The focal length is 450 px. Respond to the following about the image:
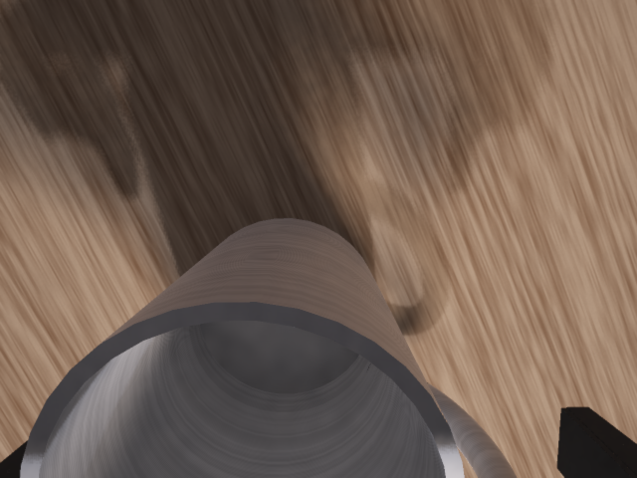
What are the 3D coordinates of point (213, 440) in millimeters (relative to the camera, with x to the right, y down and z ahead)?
(-33, 63, 140)

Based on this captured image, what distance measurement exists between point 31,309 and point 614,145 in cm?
23.6

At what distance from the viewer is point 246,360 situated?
7.03 inches

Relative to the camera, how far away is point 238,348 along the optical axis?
17.8 cm

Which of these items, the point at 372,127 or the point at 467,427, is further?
the point at 372,127

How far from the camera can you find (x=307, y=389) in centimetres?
18.1

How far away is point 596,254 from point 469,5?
10.7cm

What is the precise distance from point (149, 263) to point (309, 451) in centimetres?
9.2

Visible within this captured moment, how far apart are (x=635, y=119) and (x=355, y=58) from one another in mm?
108

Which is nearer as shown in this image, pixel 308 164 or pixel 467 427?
pixel 467 427

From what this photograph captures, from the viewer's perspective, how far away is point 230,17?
0.529 ft

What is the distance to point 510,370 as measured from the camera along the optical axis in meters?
0.184

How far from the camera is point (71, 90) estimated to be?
0.541ft

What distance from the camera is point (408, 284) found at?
0.178 metres

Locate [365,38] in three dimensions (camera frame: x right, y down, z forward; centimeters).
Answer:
(1.7, -7.3, 16.3)

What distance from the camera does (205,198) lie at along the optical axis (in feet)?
0.564

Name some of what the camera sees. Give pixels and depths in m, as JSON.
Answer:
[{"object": "mug", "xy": [259, 378], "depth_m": 0.180}]
